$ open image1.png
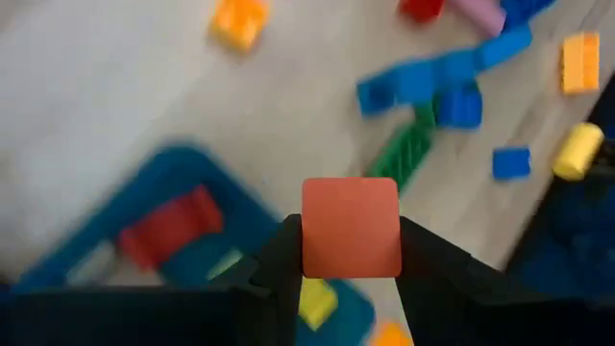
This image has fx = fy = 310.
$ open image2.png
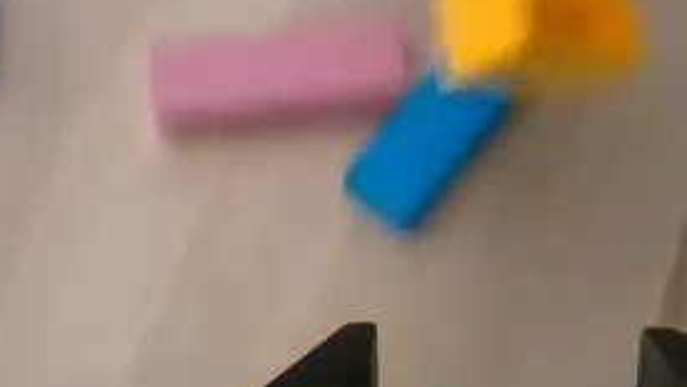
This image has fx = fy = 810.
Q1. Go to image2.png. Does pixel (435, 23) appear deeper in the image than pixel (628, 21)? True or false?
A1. True.

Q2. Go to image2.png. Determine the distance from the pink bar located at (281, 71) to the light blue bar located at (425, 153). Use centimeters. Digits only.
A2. 4.9

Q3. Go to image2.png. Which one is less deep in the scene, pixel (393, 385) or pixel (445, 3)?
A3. pixel (445, 3)

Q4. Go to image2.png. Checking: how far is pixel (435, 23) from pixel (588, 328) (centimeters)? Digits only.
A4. 10.7

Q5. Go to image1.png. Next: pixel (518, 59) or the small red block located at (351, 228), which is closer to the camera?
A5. small red block located at (351, 228)

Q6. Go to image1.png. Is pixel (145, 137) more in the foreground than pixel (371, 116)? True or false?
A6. True.

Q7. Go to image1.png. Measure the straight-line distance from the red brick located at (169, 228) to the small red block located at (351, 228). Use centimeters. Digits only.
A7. 15.7

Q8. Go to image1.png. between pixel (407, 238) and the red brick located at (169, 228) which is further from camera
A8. red brick located at (169, 228)

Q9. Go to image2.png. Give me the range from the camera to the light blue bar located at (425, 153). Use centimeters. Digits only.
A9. 23.5

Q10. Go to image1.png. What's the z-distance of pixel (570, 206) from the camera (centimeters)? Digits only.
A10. 37.7

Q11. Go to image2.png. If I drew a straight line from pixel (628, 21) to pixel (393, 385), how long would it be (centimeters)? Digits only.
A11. 13.1

